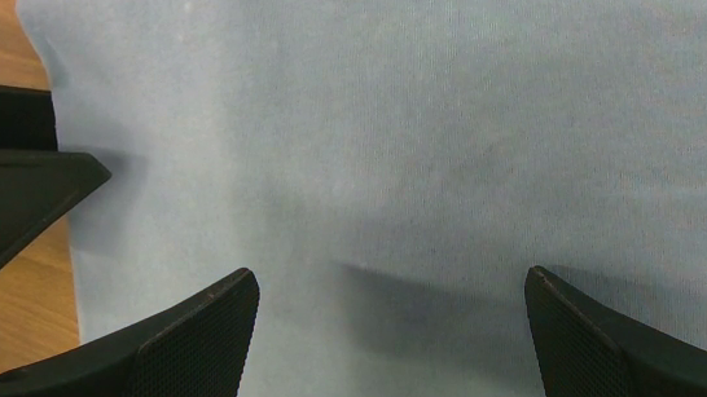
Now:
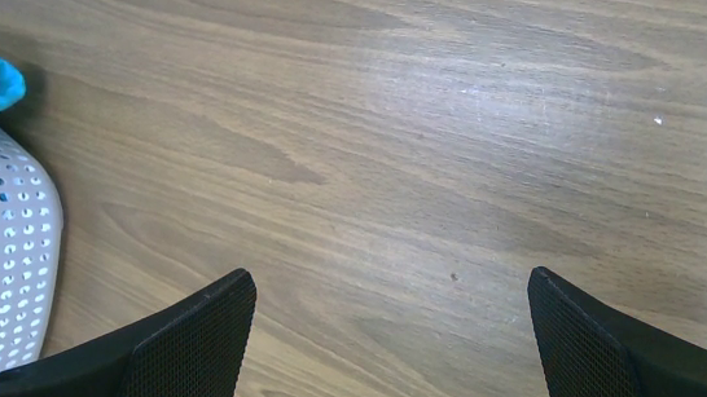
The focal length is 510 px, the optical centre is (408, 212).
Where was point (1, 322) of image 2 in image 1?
out of view
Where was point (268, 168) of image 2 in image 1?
hidden
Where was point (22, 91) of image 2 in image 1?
out of view
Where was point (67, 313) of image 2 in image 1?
out of view
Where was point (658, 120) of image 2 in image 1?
hidden
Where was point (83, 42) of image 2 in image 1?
out of view
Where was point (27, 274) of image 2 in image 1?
out of view
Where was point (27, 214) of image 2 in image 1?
out of view
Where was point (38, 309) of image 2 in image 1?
out of view
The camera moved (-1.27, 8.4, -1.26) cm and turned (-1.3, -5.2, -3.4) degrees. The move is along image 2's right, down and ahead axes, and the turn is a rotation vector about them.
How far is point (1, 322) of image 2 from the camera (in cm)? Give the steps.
Match in image 1: out of view, so can't triangulate
Depth by eye: about 34.9 cm
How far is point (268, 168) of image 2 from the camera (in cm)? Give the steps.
Match in image 1: hidden, so can't triangulate
Depth by eye: about 27.1 cm
